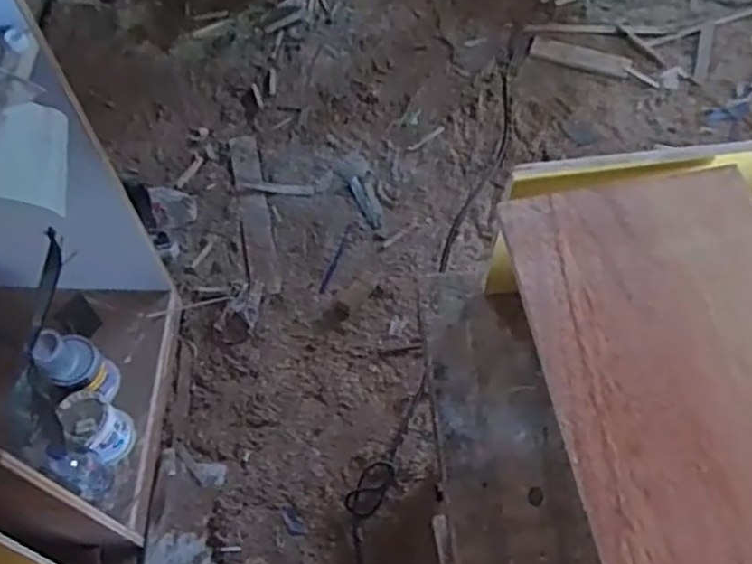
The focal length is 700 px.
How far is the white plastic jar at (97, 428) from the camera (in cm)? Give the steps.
Edges: (59, 405), (131, 451)
Real size ≈ 17.4 cm
Size in pixels = sqrt((131 - 59)^2 + (451 - 405)^2) = 85 px
Depth = focal length * real size / size in pixels = 700 * 17.4 / 85 = 143.3 cm
